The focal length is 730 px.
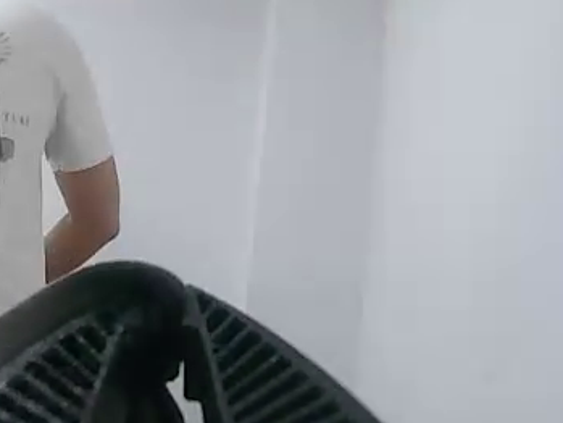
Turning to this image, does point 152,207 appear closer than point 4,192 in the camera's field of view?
No

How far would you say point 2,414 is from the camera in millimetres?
91

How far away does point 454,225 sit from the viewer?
1.61 m

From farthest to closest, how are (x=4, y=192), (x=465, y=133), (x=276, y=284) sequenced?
(x=276, y=284) → (x=465, y=133) → (x=4, y=192)

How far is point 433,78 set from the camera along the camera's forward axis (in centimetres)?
180.3

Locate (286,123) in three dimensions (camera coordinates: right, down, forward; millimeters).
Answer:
(15, -263, 2194)

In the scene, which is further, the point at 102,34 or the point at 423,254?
the point at 102,34

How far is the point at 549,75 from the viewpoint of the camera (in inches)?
52.85

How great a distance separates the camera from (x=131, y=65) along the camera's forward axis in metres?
2.32

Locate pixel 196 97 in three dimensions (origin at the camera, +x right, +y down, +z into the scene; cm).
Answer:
(-27.4, -36.7, 232.9)

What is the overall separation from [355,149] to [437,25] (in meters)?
0.45

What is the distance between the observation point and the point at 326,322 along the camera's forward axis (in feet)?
6.75

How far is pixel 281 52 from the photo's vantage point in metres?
2.23

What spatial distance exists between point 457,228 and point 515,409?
16.08 inches

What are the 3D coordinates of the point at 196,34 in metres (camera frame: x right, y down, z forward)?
(-0.276, -0.575, 2.341)

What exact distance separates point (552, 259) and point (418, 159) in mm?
591

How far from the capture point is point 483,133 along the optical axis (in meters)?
1.54

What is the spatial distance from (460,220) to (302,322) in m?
0.66

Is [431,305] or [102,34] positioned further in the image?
[102,34]

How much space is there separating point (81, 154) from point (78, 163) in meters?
0.02

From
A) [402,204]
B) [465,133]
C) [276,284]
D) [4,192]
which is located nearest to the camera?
[4,192]

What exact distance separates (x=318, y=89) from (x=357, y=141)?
20.0 centimetres

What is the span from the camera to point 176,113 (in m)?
2.32
